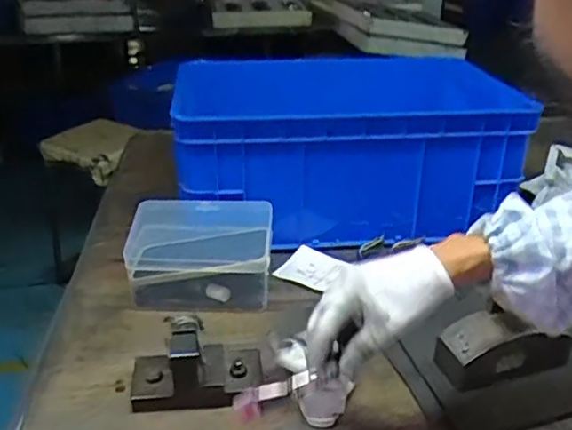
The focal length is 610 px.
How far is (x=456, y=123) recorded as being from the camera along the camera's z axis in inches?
33.45

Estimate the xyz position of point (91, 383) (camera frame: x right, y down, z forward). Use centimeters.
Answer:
(-20.4, 17.7, 64.5)

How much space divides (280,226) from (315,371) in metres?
0.427

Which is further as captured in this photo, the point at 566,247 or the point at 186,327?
the point at 186,327

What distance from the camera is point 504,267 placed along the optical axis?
0.480 m

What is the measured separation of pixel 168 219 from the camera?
816 mm

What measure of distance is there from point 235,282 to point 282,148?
195mm

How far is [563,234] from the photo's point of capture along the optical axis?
0.487m

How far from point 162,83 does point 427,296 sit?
2.370 meters

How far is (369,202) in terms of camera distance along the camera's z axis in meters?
0.950

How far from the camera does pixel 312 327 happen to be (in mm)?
501

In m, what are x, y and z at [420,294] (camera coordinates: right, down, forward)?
(0.106, 0.063, 0.482)

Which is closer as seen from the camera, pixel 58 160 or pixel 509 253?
pixel 509 253

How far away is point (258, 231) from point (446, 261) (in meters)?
0.352

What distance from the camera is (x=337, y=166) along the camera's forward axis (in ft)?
2.924

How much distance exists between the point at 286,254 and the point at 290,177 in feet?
0.381

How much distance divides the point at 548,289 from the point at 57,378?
1.626 feet

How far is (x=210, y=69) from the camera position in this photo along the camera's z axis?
103.3 centimetres

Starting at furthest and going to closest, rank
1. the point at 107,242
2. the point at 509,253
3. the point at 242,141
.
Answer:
1. the point at 107,242
2. the point at 242,141
3. the point at 509,253

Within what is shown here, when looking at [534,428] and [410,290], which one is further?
[534,428]

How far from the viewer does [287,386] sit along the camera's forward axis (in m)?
0.469

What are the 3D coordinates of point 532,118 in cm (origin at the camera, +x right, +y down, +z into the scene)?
(35.4, -13.8, 87.9)

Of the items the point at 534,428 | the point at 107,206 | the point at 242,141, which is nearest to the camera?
the point at 534,428
